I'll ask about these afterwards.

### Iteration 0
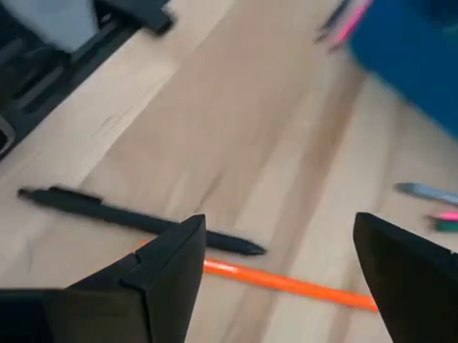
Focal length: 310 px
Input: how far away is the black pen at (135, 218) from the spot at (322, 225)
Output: approx. 4.9 inches
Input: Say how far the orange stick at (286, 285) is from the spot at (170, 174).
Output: approx. 4.0 inches

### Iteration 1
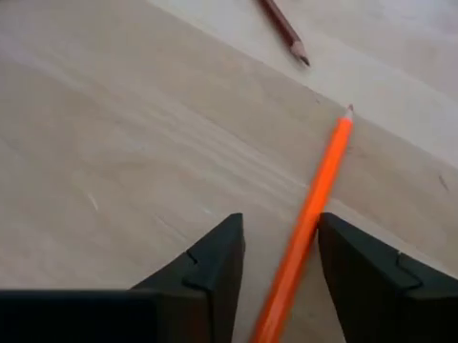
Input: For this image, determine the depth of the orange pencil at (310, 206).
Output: approx. 3.7 inches
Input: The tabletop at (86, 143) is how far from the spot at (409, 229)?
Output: approx. 4.2 inches
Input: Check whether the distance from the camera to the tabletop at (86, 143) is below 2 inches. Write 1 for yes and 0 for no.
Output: 0
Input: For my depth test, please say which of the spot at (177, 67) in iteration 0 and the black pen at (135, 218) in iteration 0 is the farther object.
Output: the spot at (177, 67) in iteration 0

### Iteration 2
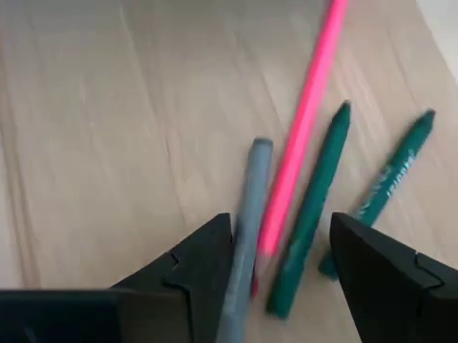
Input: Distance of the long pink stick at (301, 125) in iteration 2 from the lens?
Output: approx. 4.1 inches

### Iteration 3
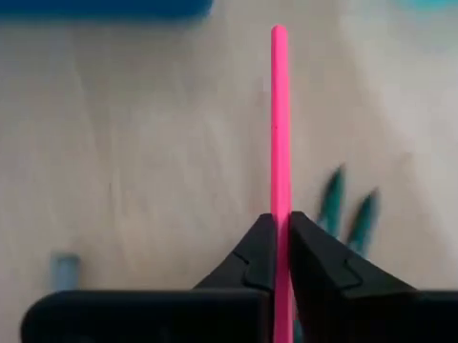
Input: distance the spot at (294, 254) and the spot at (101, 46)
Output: approx. 5.1 inches
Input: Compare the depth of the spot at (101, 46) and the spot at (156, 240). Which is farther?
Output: the spot at (101, 46)
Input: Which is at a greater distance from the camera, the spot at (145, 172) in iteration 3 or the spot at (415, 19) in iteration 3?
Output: the spot at (415, 19) in iteration 3
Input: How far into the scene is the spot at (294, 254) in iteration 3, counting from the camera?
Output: approx. 3.4 inches
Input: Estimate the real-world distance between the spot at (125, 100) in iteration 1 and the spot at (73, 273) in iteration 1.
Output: approx. 2.3 inches
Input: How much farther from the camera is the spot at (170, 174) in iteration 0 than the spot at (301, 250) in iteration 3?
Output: 4.9 inches
